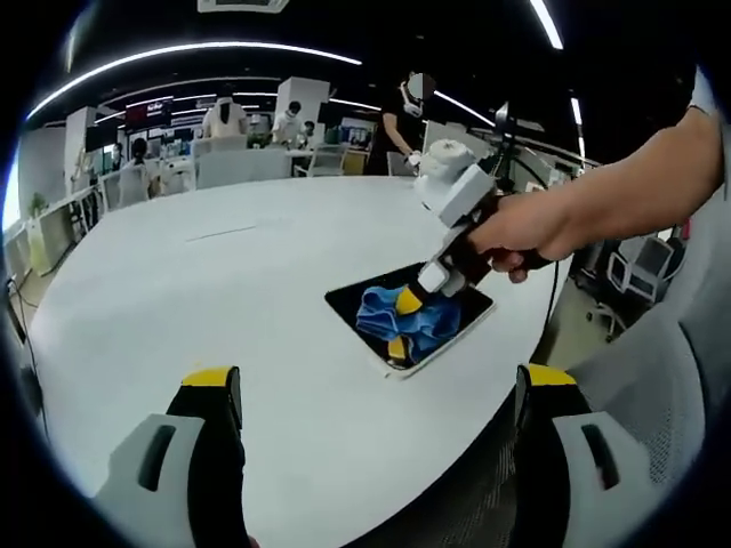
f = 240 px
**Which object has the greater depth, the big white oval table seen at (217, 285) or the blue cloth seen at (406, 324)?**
the big white oval table

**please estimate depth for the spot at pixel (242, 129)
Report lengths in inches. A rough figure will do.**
about 68 inches

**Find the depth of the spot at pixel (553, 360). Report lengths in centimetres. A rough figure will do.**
about 129 centimetres

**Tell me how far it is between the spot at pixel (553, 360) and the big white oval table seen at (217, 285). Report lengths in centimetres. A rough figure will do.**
about 188 centimetres

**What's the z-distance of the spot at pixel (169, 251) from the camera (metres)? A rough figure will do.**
about 0.41 metres

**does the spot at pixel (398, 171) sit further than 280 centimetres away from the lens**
no

